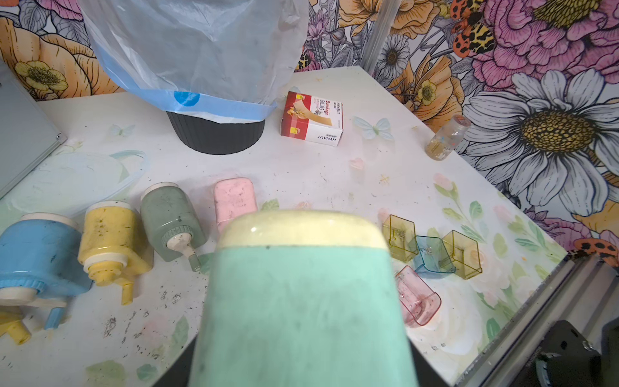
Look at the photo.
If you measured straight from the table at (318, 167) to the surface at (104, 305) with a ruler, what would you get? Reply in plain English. About 37.4 centimeters, straight-line.
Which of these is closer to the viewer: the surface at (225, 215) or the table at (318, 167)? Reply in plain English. I'd say the surface at (225, 215).
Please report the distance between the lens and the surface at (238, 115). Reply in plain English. That's 35.7 centimeters.
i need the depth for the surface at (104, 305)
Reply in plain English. 26.3 centimeters.
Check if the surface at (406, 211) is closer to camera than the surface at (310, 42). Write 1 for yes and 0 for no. 1
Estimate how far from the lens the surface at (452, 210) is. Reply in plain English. About 44.5 centimeters.
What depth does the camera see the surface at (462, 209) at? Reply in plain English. Close to 45.1 centimeters.
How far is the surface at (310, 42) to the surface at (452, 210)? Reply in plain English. The distance is about 55.6 centimeters.
